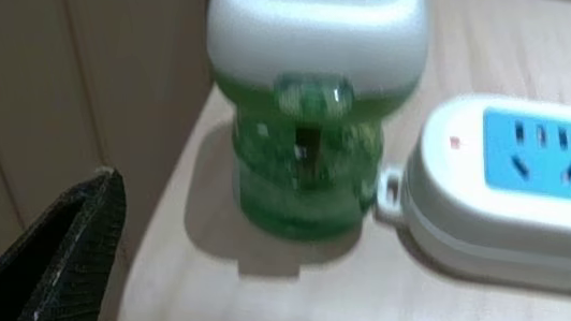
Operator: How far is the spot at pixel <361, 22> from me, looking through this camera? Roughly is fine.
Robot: The spot at pixel <361, 22> sits about 152 mm away.
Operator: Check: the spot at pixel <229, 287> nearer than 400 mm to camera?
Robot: Yep.
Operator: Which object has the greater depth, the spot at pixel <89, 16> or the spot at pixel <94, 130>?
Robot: the spot at pixel <94, 130>
